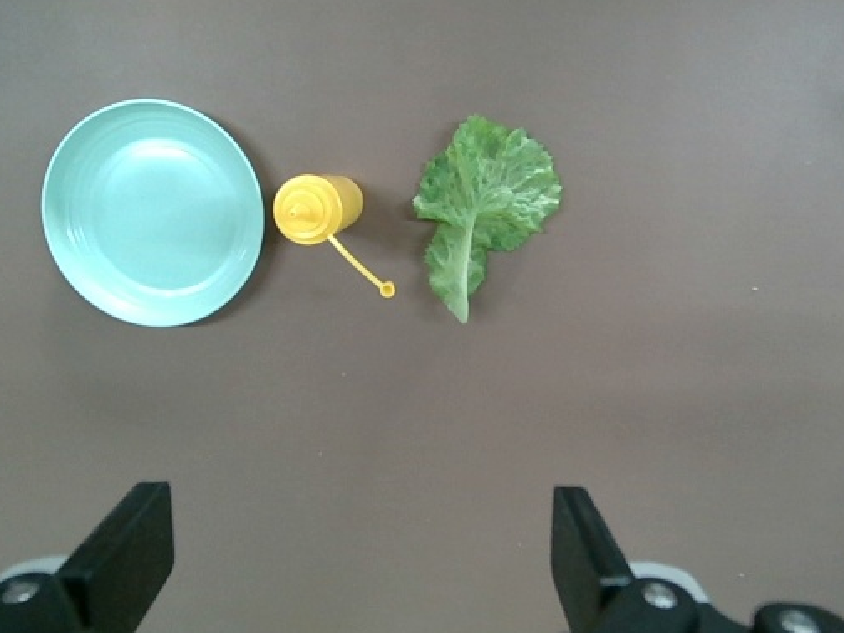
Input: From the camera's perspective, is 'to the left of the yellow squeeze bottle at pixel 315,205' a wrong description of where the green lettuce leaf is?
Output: Yes
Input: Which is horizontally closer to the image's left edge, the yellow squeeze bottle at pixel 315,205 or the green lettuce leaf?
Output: The yellow squeeze bottle
